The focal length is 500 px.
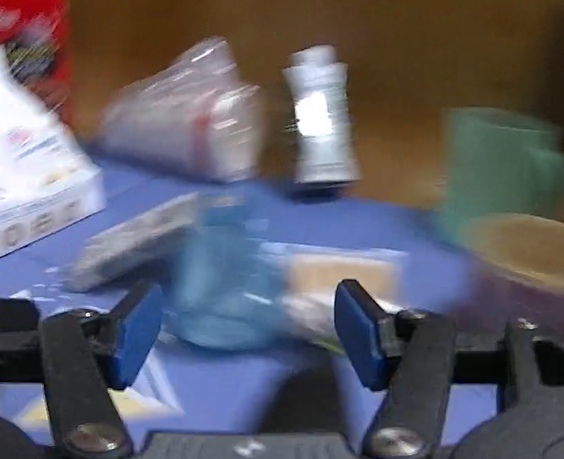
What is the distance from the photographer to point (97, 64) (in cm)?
59.5

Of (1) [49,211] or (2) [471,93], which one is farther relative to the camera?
(2) [471,93]

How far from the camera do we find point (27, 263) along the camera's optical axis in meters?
0.322

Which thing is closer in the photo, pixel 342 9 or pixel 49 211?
pixel 49 211

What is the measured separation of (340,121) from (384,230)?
11.2cm

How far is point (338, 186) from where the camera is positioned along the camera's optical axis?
470 mm

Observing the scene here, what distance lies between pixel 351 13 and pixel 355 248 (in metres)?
0.228

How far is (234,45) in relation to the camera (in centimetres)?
51.1

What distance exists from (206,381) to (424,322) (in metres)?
0.170

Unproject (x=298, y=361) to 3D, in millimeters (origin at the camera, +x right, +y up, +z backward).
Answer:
(9, -67, -256)

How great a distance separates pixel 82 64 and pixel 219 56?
0.747ft

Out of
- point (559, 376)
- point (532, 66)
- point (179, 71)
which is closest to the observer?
point (559, 376)

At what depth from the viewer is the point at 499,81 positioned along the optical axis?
0.415 metres

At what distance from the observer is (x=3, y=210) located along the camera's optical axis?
1.010ft

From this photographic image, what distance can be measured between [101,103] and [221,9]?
0.714 feet

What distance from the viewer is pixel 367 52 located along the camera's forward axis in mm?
456

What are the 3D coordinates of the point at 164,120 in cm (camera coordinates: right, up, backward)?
(-10.9, 10.0, -45.9)

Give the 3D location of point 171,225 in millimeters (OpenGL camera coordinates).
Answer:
(-65, 2, -298)

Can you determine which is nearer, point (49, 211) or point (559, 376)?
point (559, 376)

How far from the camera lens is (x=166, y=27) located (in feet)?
1.756

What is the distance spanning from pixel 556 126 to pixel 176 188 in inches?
13.44

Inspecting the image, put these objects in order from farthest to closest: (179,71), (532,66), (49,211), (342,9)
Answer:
(179,71) > (342,9) > (532,66) > (49,211)

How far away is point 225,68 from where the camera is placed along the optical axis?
0.499m
